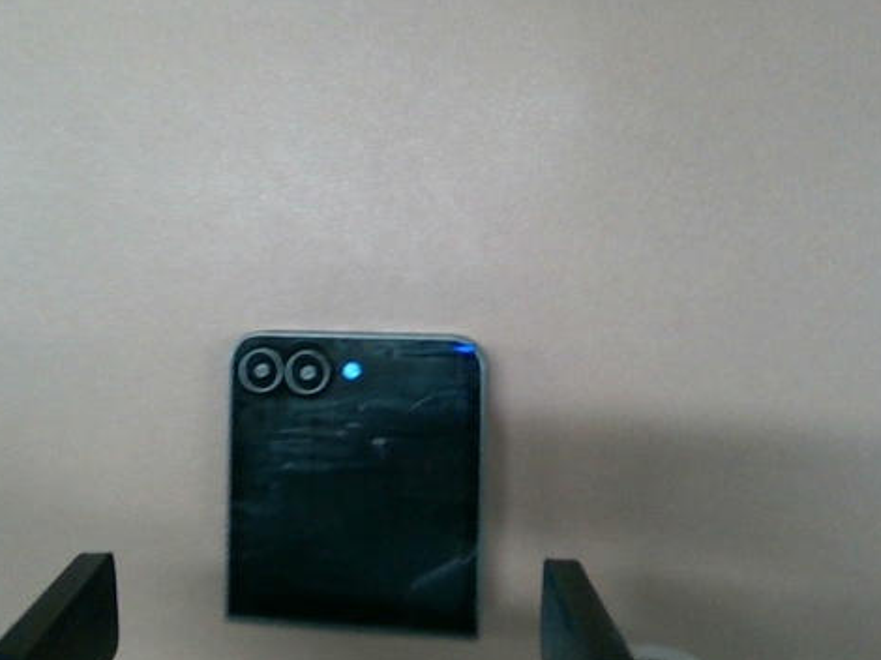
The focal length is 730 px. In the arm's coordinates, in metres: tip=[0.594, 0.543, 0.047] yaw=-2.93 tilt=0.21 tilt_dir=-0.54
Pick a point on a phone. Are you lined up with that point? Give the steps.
Phone: pixel (355, 439)
Going straight down, the gripper lands at: (364, 531)
Error right in the picture ≈ -0.003 m
Error up in the picture ≈ 0.025 m
Picture right, in the arm's axes = (cos(yaw), sin(yaw)) = (cos(-2.93), sin(-2.93)) = (-0.978, -0.210)
Picture up, in the arm's axes = (-sin(yaw), cos(yaw)) = (0.210, -0.978)
Move = error right × picture right + error up × picture up = -0.003 × (-0.978, -0.210) + 0.025 × (0.210, -0.978) = (0.008, -0.024) m
Target = tip + move = (0.594, 0.543) + (0.008, -0.024) = (0.602, 0.519) m
Length of the move = √(0.008² + (-0.024)²) = 0.025 m
Lined up (within 0.02 m)? 0.025 ≥ 0.02, so no
